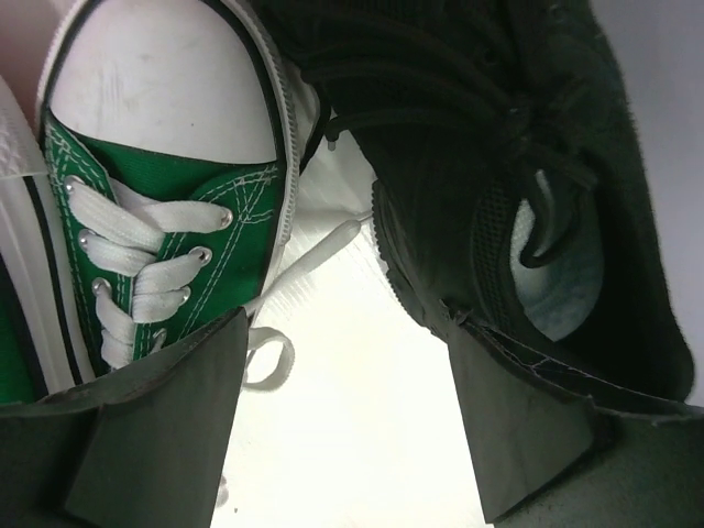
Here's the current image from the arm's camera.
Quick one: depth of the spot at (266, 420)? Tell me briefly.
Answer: The spot at (266, 420) has a depth from the camera of 23.7 cm.
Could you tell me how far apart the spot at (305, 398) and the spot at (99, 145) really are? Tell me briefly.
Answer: The spot at (305, 398) and the spot at (99, 145) sit about 16.1 cm from each other.
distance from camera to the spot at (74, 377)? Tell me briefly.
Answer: The depth of the spot at (74, 377) is 13.9 cm.
